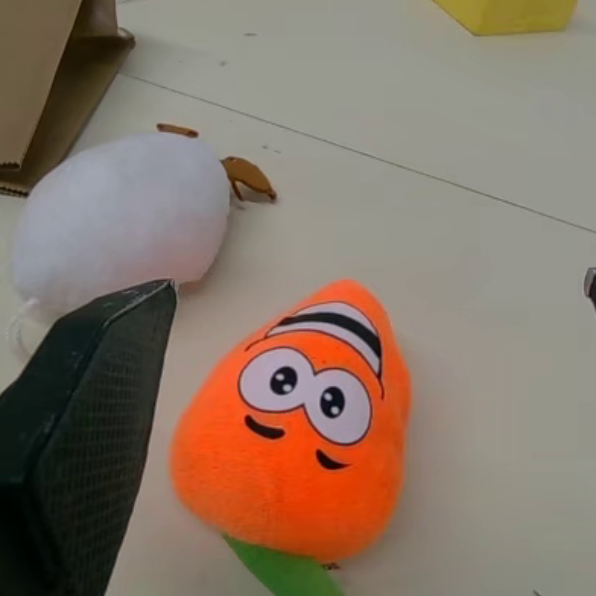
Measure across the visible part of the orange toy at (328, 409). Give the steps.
Physical size ≈ 7.5 cm
Opposite edges: (228, 540), (391, 330)
Size in the image = √((391 - 228)² + (540 - 330)²) = 266 px
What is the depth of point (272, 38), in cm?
39.3
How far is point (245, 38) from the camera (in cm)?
38.6
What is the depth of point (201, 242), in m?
0.214
